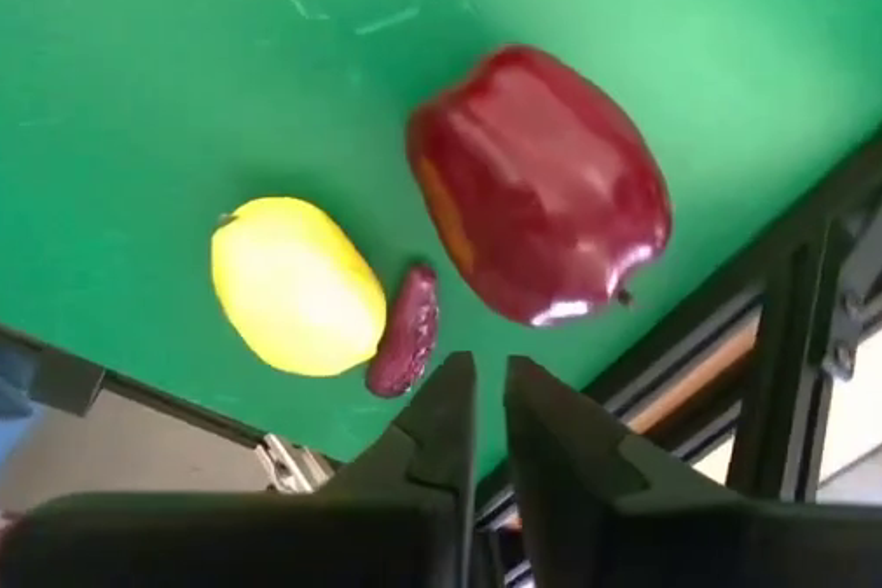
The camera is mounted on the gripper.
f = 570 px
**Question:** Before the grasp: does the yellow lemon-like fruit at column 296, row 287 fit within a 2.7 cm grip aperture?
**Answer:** no

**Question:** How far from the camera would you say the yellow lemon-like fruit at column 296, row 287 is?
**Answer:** around 18.0 cm

